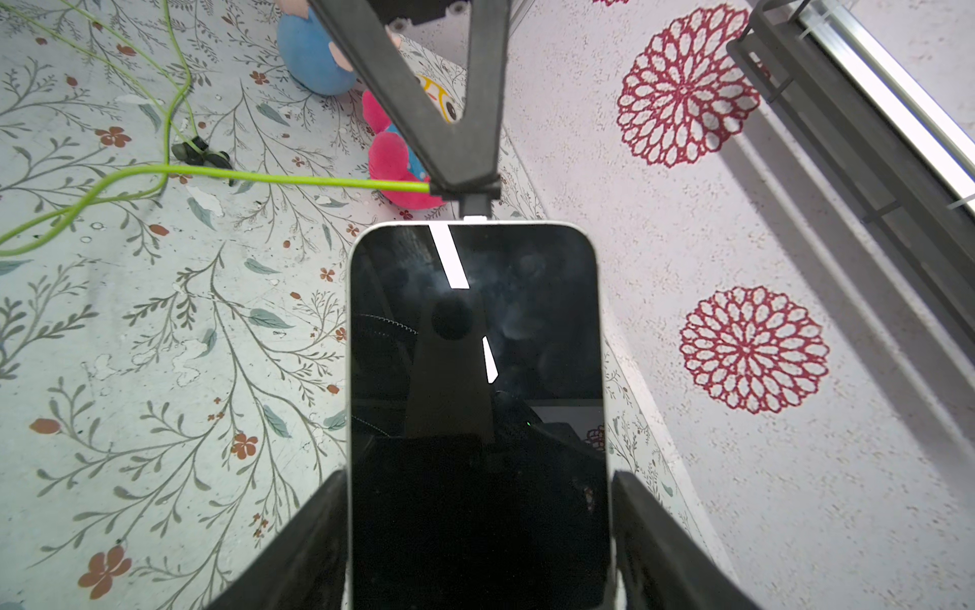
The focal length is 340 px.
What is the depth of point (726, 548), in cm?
52.4
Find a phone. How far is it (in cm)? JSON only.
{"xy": [479, 475], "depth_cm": 8.7}
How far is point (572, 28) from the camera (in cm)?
65.5
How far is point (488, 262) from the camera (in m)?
0.09
